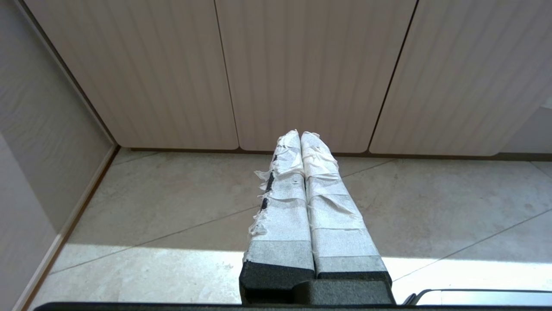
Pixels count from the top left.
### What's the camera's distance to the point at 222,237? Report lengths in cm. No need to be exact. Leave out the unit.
80

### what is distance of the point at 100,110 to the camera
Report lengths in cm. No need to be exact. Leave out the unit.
85

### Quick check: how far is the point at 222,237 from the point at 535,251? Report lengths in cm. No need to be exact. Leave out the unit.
86

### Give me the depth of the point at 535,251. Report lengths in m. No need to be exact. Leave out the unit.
0.76

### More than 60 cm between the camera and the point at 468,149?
yes

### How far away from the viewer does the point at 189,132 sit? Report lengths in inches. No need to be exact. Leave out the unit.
36

